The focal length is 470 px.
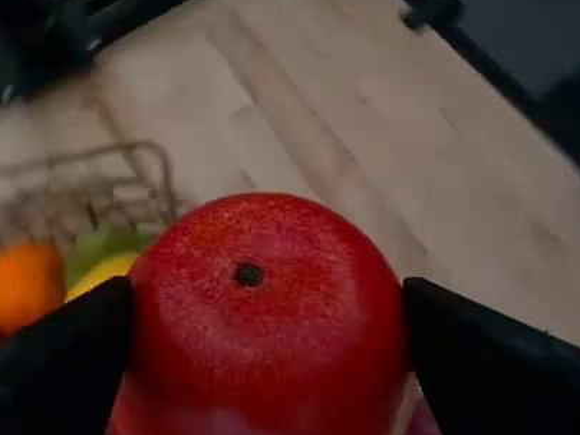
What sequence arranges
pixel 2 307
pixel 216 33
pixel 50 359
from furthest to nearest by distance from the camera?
pixel 216 33
pixel 2 307
pixel 50 359

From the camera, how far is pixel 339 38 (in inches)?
19.66

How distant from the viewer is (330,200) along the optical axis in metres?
0.43

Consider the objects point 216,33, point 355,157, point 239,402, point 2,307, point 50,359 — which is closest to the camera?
point 50,359

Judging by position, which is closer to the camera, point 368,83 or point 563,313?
point 563,313

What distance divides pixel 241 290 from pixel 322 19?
475mm

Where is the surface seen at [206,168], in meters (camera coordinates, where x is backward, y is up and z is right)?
(-0.446, 0.047, -0.082)

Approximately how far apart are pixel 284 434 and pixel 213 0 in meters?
0.53

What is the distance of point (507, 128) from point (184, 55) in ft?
1.08

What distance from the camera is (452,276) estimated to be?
1.325 feet

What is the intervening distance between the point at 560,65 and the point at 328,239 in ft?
1.55

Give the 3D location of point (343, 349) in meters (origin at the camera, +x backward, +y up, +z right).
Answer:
(-0.093, -0.026, 0.010)

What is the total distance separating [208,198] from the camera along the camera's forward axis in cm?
43.4

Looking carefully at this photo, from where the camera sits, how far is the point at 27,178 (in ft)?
1.46

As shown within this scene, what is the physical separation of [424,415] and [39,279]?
0.29 metres

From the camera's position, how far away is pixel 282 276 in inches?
3.89

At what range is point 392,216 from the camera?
0.42 meters

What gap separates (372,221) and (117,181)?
0.802ft

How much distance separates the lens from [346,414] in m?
0.09

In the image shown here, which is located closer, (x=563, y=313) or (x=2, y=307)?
(x=2, y=307)

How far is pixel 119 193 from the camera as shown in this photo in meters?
0.43

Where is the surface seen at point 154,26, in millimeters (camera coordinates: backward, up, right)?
(-516, 218, -155)
